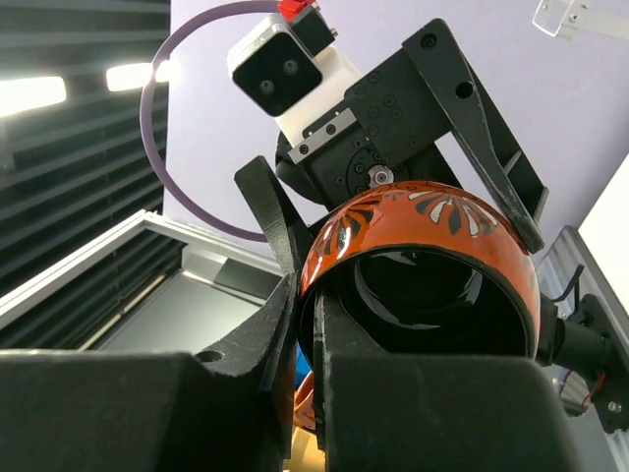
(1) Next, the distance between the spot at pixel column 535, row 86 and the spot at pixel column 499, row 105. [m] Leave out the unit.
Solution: 0.059
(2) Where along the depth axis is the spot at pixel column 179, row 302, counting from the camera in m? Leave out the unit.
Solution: 3.486
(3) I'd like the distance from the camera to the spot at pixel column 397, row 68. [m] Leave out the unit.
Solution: 0.201
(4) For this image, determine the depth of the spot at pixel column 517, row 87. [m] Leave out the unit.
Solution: 0.641
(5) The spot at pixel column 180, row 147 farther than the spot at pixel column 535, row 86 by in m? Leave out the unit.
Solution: 0.237
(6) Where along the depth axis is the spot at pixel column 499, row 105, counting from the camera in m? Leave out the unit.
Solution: 0.660
